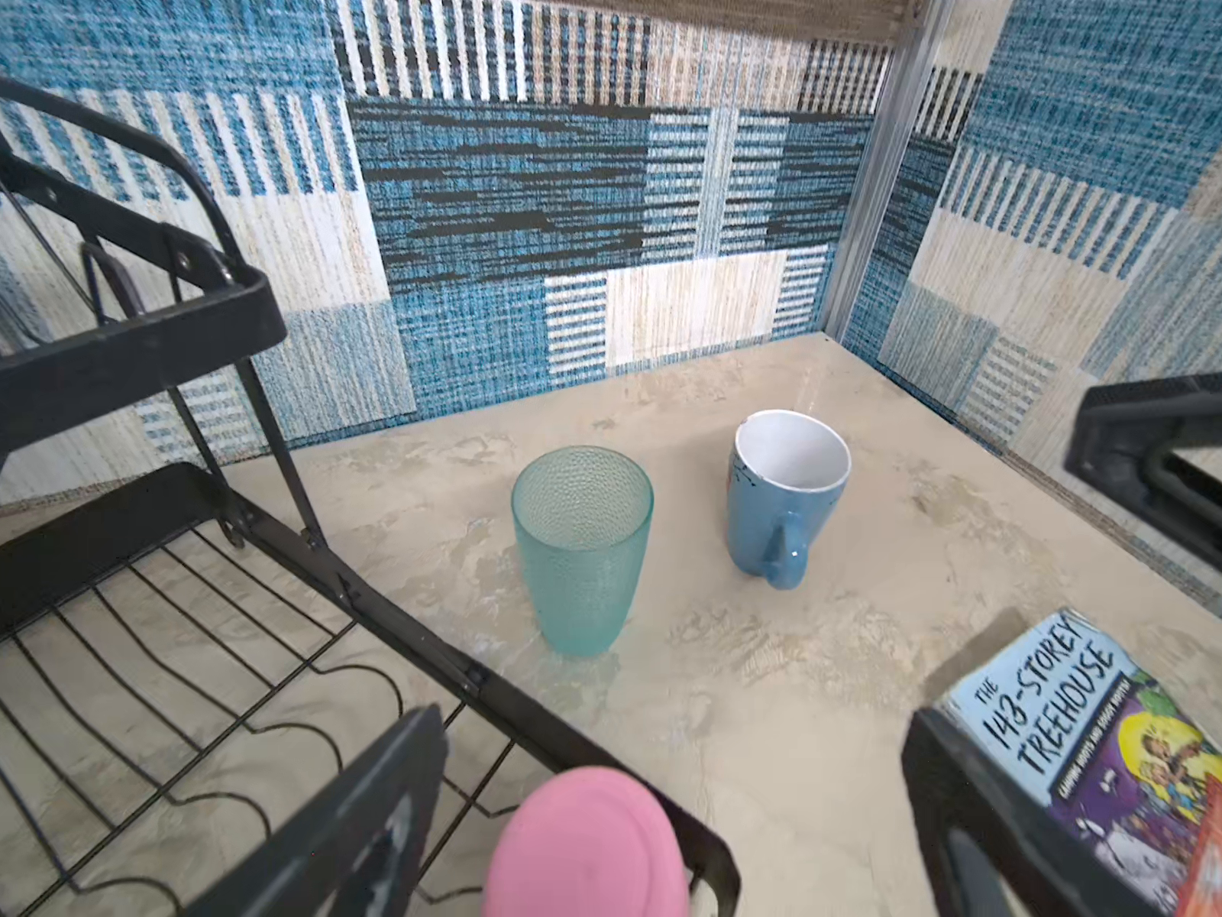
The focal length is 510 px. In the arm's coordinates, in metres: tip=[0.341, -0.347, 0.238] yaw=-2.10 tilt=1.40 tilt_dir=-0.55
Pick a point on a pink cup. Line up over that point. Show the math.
Pink cup: at (584, 841)
Where the gripper would land: (639, 894)
Offset right in the picture ≈ -0.017 m
Offset up in the picture ≈ 0.011 m
Picture right, in the arm's axes = (cos(yaw), sin(yaw)) = (cos(-2.10), sin(-2.10)) = (-0.505, -0.863)
Picture up, in the arm's axes = (-sin(yaw), cos(yaw)) = (0.863, -0.505)
Move = offset right * picture right + offset up * picture up = -0.017 * (-0.505, -0.863) + 0.011 * (0.863, -0.505) = (0.018, 0.009) m
Target = tip + move = (0.341, -0.347) + (0.018, 0.009) = (0.359, -0.338) m
Length of the move = sqrt(0.018^2 + 0.009^2) = 0.02012 m
Lined up already (within 0.02 m)? 0.02012 >= 0.02, so no
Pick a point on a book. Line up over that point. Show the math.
Book: at (1118, 762)
Where the gripper would land: (639, 894)
Offset right in the picture ≈ 0.282 m
Offset up in the picture ≈ 0.088 m
Picture right, in the arm's axes = (cos(yaw), sin(yaw)) = (cos(-2.10), sin(-2.10)) = (-0.505, -0.863)
Picture up, in the arm's axes = (-sin(yaw), cos(yaw)) = (0.863, -0.505)
Move = offset right * picture right + offset up * picture up = 0.282 * (-0.505, -0.863) + 0.088 * (0.863, -0.505) = (-0.066, -0.288) m
Target = tip + move = (0.341, -0.347) + (-0.066, -0.288) = (0.275, -0.635) m
Length of the move = sqrt((-0.066)^2 + (-0.288)^2) = 0.295 m
Lined up already (within 0.02 m)? 0.295 >= 0.02, so no
